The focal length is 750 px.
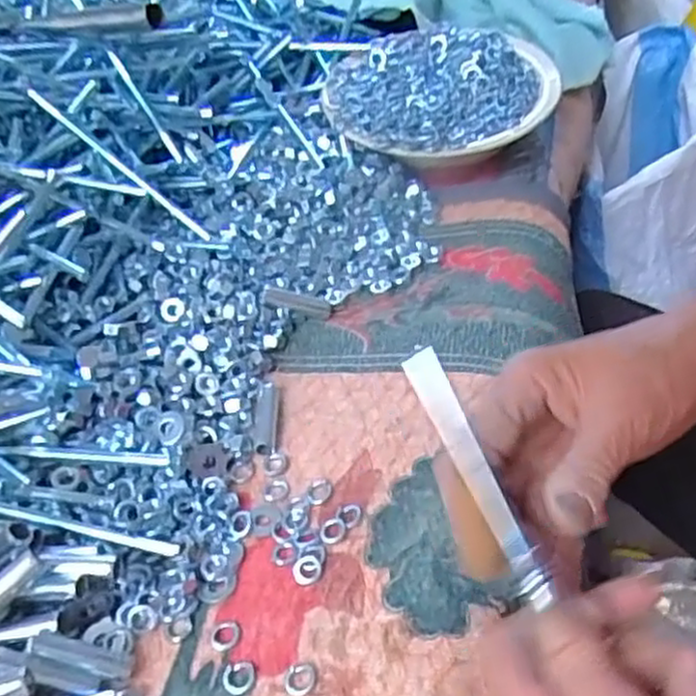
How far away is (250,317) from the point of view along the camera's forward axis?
45.7 cm

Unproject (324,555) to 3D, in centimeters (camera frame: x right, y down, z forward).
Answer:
(-1.0, 10.0, 35.3)

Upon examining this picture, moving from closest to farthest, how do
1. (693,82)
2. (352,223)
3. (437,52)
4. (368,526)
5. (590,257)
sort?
1. (368,526)
2. (352,223)
3. (437,52)
4. (590,257)
5. (693,82)

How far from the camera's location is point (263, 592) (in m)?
0.35

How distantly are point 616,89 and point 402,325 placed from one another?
0.57m

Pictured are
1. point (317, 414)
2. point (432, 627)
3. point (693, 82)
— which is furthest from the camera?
point (693, 82)

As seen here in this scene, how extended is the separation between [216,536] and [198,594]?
3.0 cm

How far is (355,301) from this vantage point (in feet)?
1.56

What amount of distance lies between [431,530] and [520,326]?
0.15m

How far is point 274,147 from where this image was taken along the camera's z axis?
0.55 meters

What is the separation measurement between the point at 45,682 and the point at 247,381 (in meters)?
0.18

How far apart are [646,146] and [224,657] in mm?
827

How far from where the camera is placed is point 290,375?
443 mm

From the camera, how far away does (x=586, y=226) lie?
2.254ft

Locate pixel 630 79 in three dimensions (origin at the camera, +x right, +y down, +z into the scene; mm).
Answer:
(321, -299, 849)

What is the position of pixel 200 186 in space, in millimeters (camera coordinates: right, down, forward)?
(-95, -104, 525)

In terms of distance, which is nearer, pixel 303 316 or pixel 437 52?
pixel 303 316

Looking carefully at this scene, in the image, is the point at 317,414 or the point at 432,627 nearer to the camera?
the point at 432,627

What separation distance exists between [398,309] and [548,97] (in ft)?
0.63

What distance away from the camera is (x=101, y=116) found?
0.52 metres

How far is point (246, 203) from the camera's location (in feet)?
1.67

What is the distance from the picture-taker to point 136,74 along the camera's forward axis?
54.2cm

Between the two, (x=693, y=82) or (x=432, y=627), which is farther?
(x=693, y=82)
